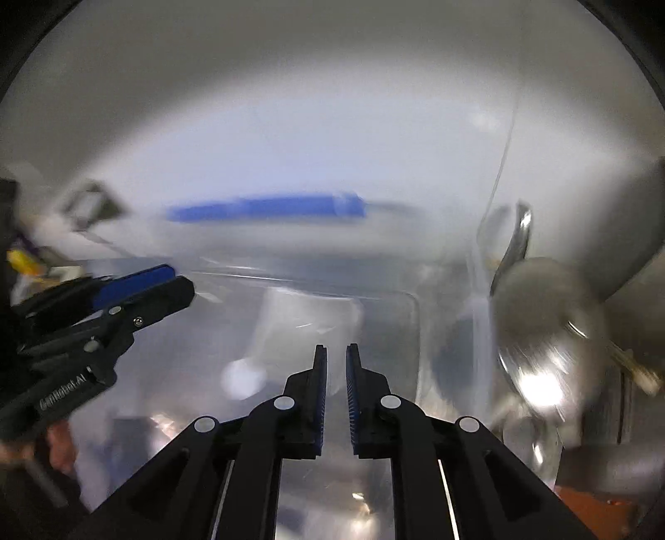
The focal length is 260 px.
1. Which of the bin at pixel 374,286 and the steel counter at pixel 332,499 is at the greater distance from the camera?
From the camera's viewpoint, the farther of the bin at pixel 374,286 and the steel counter at pixel 332,499 is the bin.
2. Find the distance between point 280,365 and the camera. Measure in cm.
In this image, the depth of point 280,365 is roughly 24.5 centimeters.
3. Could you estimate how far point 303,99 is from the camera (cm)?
Point 303,99 has a depth from the camera of 13.9 centimeters.
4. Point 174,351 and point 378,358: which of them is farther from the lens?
Ranking point 174,351 and point 378,358 by depth, the farther comes out as point 174,351.
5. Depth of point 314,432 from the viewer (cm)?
Along the camera's viewing axis, point 314,432 is 7.1 centimeters out.
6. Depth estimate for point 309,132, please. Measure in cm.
The distance between the camera and point 309,132 comes out to 16.5 centimeters.
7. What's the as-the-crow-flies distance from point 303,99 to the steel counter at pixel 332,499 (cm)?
A straight line from point 303,99 to the steel counter at pixel 332,499 would be 32.6 centimeters long.
